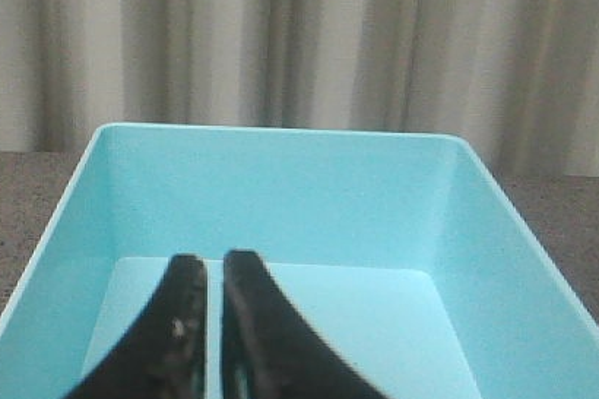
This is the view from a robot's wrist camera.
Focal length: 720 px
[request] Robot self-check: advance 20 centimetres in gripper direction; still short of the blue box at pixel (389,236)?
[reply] Yes
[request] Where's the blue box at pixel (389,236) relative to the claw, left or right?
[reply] right
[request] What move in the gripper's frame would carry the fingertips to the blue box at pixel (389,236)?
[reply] Right: 12.5 centimetres / down: 16.4 centimetres / forward: 33.6 centimetres
